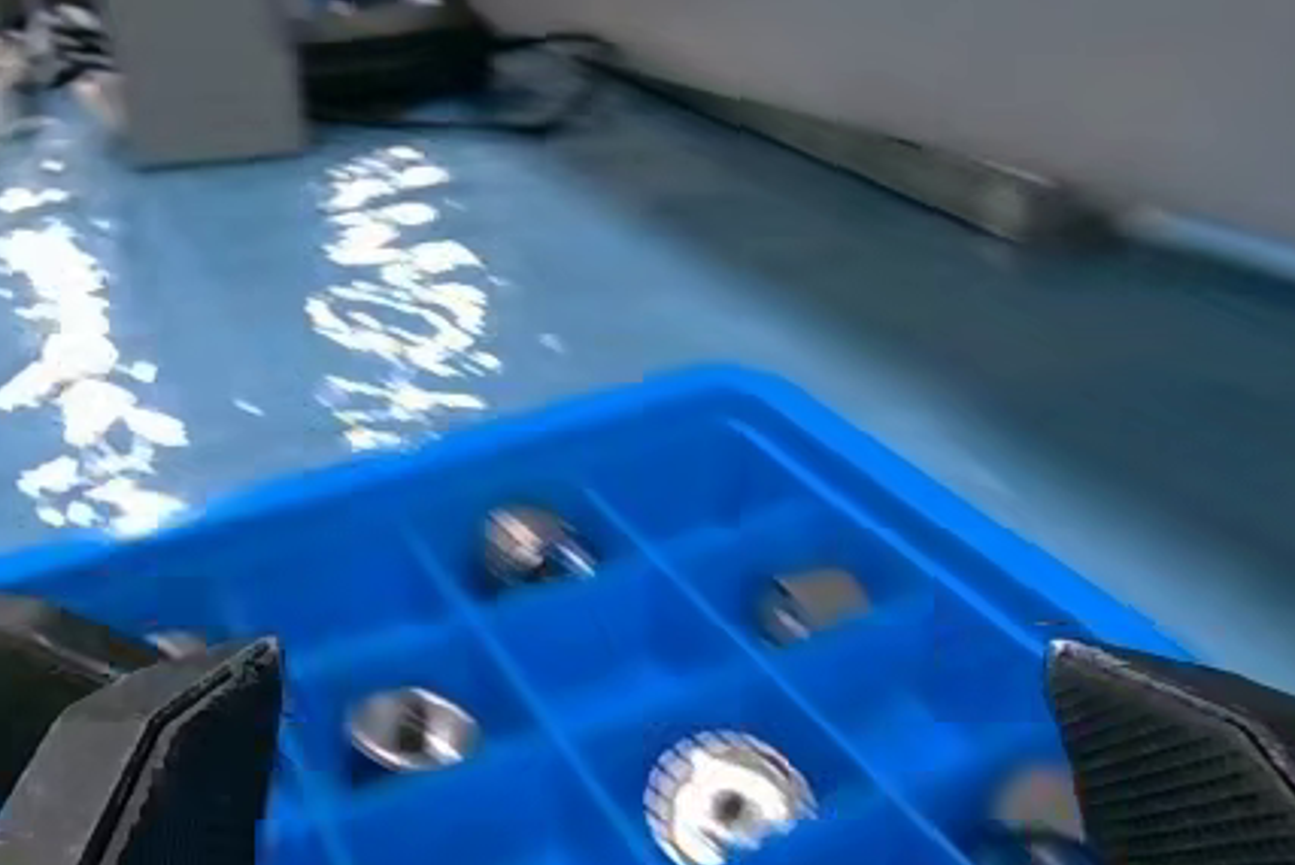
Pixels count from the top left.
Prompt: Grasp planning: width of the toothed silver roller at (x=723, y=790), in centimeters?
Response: 3.3 centimeters

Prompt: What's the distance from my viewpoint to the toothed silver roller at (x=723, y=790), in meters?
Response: 0.258 meters

